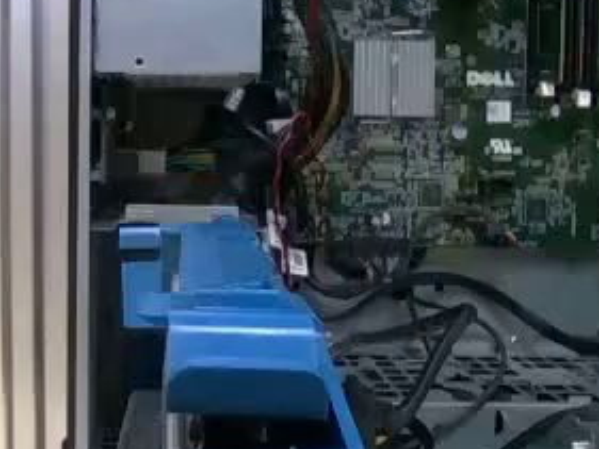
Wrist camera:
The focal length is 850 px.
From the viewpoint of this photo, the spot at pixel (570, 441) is 36 centimeters away.
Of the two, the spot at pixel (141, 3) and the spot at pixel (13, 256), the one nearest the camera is the spot at pixel (141, 3).
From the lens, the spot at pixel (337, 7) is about 46 centimeters away.
